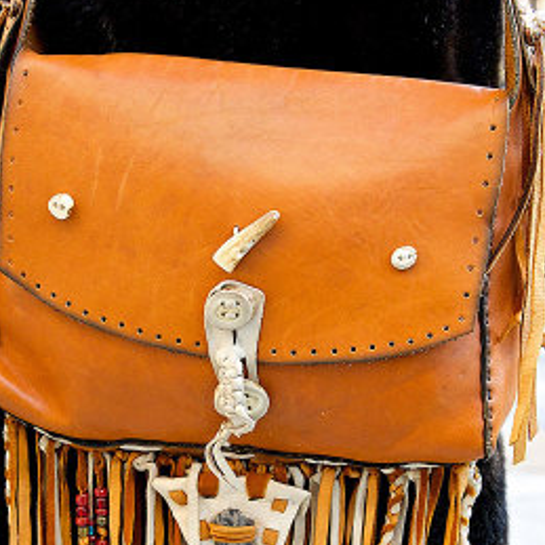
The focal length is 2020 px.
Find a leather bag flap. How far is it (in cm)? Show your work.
Position in the image: (236, 163)
Endpoints: (1, 175), (493, 217)
Apparent span = √((493 - 1)² + (217 - 175)²) = 494 px
Real span ≈ 31.0 cm
Depth = focal length × real span / apparent span = 2020 × 31.0 / 494 = 126.8 cm
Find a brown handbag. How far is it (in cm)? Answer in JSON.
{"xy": [329, 261], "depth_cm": 126.4}
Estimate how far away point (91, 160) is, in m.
1.29
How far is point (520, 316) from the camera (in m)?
1.33
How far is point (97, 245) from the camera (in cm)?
129.3
